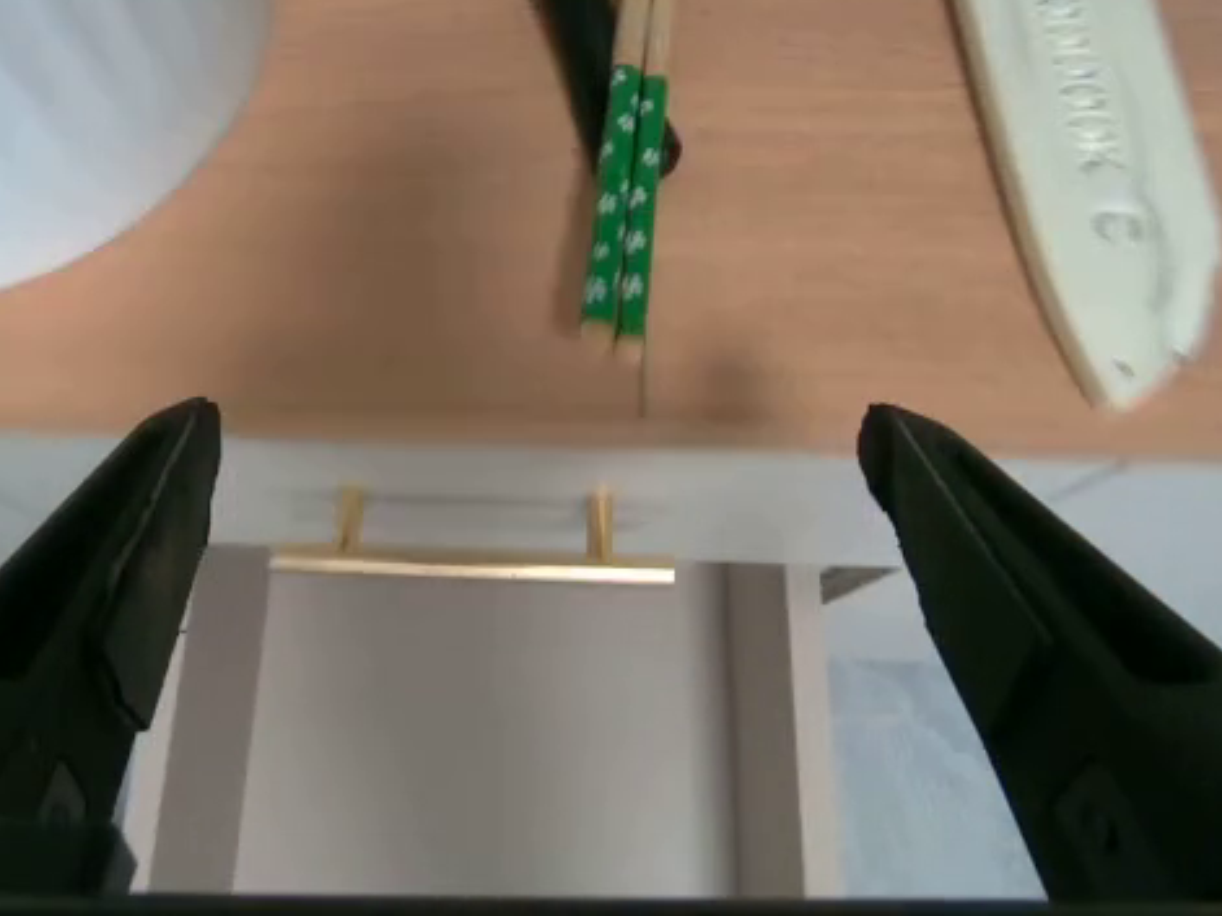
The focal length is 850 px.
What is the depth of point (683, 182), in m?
0.22
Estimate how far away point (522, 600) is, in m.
0.58
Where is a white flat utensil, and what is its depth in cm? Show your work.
Position in the image: (1085, 193)
Edge pixels: (1006, 206), (1199, 146)
Apparent size = sqrt((1199 - 1006)^2 + (206 - 146)^2) = 202 px
True size: about 4.6 cm
Depth = focal length * true size / apparent size = 850 * 4.6 / 202 = 19.4 cm
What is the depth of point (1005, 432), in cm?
19.9
